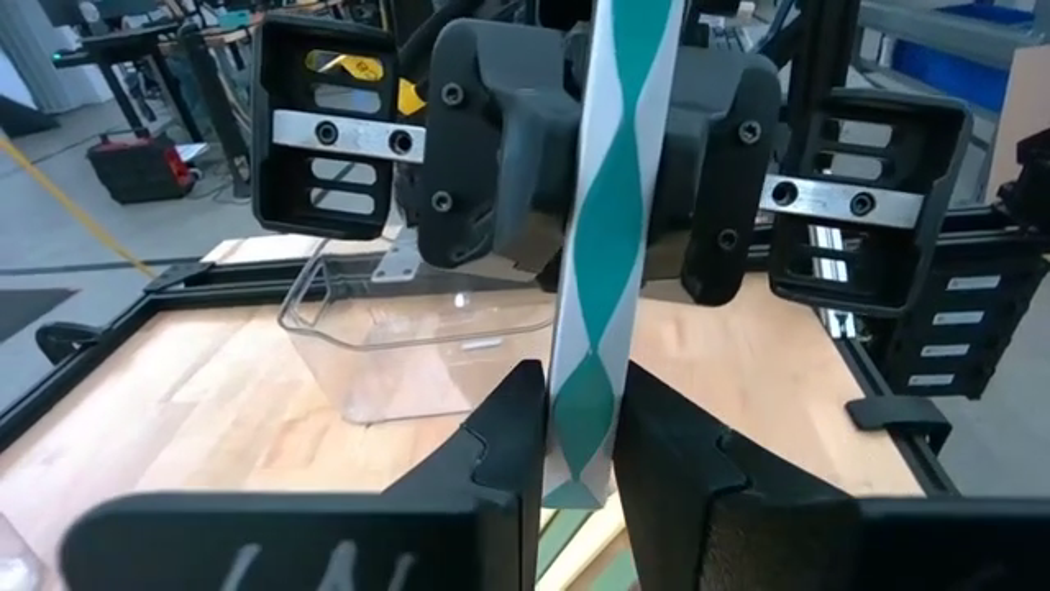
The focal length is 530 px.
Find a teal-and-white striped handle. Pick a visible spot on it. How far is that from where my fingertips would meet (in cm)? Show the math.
Where the fingertips would meet: at (578, 393), depth ≈ 11.0 cm
Teal-and-white striped handle: at (635, 25), depth ≈ 7.5 cm
Ahead = object depth - fingertip depth = 7.5 - 11.0 = -3.5 cm
Right of the fingertips ≈ 0.5 cm
Down from the fingertips ≈ -5.8 cm
Total distance = sqrt(ahead^2 + right^2 + down^2) = sqrt((-3.5)^2 + 0.5^2 + (-5.8)^2) = 6.8 cm
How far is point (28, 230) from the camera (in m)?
3.488
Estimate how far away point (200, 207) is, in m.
3.477
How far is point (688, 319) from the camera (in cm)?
50.8
